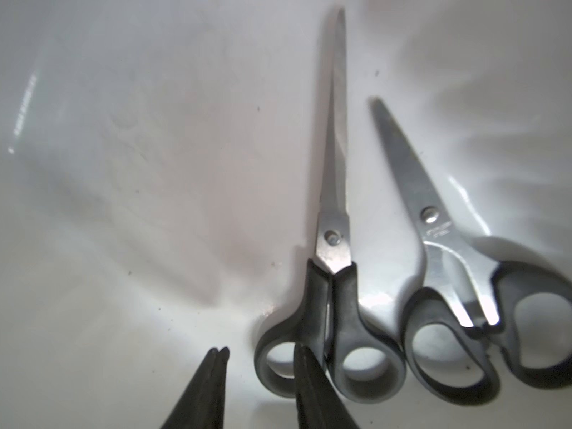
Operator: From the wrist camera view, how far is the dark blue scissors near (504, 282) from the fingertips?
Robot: ~3.6 inches
